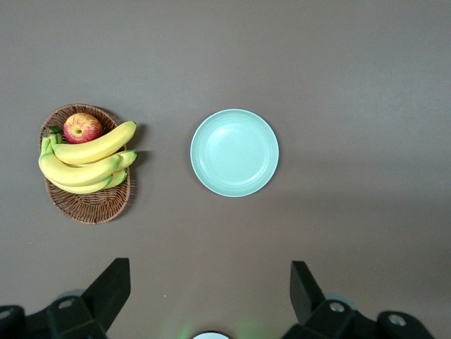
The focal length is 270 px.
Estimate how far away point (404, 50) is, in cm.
58.4
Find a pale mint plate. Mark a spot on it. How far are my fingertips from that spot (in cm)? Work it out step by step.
Where the fingertips would meet: at (210, 276), depth ~ 16.4 cm
Pale mint plate: at (234, 144), depth ~ 63.1 cm
Ahead = object depth - fingertip depth = 63.1 - 16.4 = 46.7 cm
Right of the fingertips ~ 2.5 cm
Down from the fingertips ~ -12.7 cm
Total distance = sqrt(ahead**2 + right**2 + down**2) = sqrt(46.7**2 + 2.5**2 + (-12.7)**2) = 48.5 cm
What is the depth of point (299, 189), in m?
0.647
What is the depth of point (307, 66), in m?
0.599
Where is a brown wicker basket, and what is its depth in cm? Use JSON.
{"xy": [97, 207], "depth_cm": 66.7}
